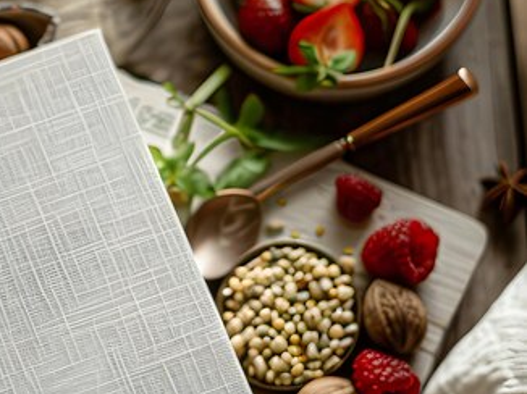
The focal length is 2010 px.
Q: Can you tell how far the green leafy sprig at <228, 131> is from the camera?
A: 0.777 metres
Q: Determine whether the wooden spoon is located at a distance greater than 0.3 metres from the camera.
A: Yes
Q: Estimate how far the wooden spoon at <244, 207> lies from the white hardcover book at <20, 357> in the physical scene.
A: 0.117 metres
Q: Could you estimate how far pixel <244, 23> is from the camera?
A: 0.793 metres
